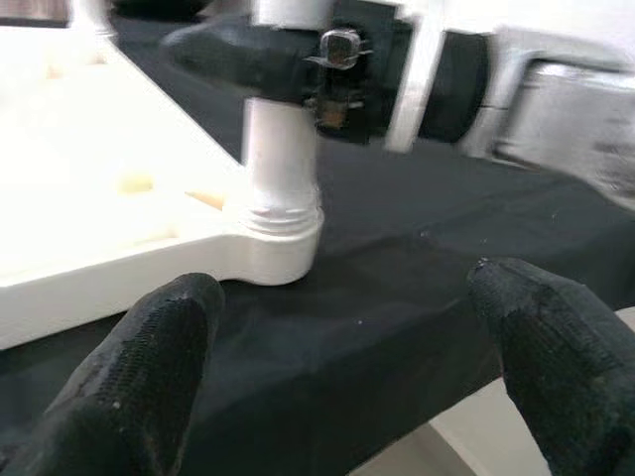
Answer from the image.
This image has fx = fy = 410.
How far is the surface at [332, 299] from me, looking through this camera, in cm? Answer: 23.0
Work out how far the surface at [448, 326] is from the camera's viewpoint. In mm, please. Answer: 235
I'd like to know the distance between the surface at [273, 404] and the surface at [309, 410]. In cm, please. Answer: 1.9
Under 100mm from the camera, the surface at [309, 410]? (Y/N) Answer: N
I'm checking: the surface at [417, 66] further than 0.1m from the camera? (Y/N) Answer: Y
